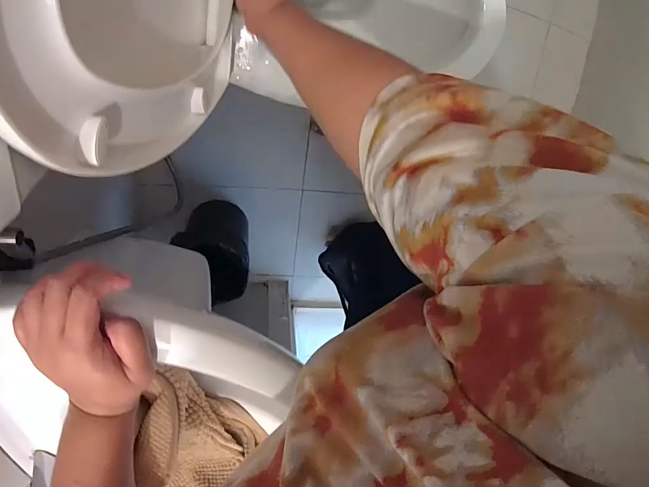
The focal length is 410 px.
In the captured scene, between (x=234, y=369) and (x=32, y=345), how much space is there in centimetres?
15.4

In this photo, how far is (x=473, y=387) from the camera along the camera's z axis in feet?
0.450

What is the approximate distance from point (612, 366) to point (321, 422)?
6.07 inches

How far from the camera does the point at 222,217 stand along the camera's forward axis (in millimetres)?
1111

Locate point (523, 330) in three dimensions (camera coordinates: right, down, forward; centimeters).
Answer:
(6.9, 2.9, 12.7)

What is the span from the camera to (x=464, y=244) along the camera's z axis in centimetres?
17.1

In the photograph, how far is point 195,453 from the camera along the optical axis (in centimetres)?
52.5

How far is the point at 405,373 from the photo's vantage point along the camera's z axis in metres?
0.183

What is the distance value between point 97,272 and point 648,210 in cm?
30.3

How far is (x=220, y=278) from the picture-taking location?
88.4 centimetres

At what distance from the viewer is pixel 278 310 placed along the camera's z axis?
1151mm

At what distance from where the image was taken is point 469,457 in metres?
0.125

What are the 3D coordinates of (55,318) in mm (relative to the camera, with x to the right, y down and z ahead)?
(-174, 46, 219)

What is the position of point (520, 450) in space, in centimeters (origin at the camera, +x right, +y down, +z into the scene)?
(6.6, 6.7, 11.0)

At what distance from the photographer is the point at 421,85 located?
263mm
